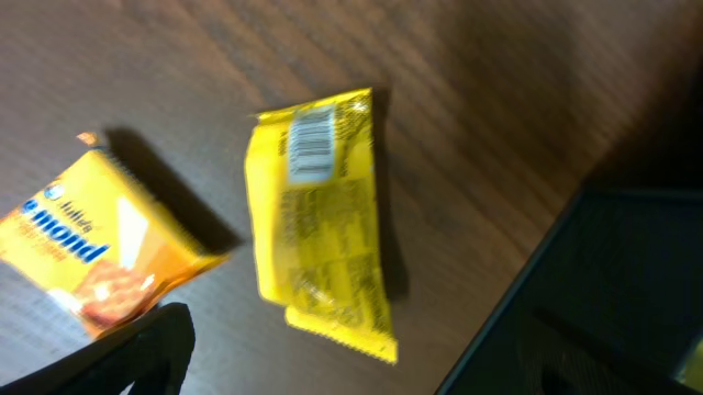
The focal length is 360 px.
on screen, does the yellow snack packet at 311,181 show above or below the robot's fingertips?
Above.
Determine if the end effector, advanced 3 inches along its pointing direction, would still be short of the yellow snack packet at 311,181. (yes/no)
No.
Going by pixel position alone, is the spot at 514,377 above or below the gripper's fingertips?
Below.
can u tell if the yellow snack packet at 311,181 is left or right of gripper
left
